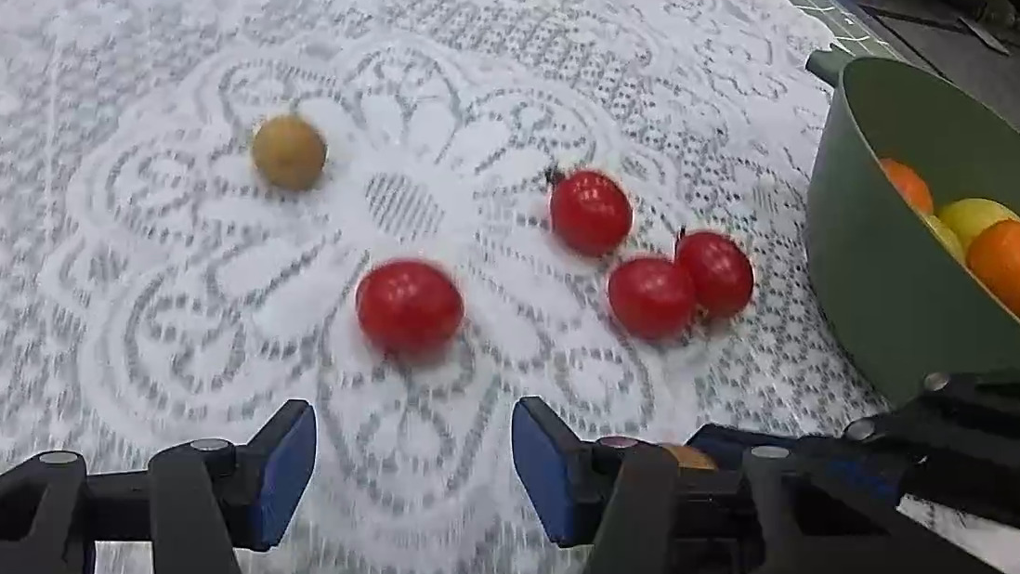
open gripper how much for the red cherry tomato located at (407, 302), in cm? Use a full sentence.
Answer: The width across the red cherry tomato located at (407, 302) works out to 3.2 cm.
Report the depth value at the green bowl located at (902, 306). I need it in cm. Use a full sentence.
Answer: Measured from the camera, the green bowl located at (902, 306) is 19.1 cm away.
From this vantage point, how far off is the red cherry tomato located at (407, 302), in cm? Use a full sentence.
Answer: From the lens, the red cherry tomato located at (407, 302) is about 20.2 cm away.
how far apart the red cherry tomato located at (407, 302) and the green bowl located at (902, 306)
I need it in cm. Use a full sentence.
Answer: A string stretched from the red cherry tomato located at (407, 302) to the green bowl located at (902, 306) would measure 16.7 cm.
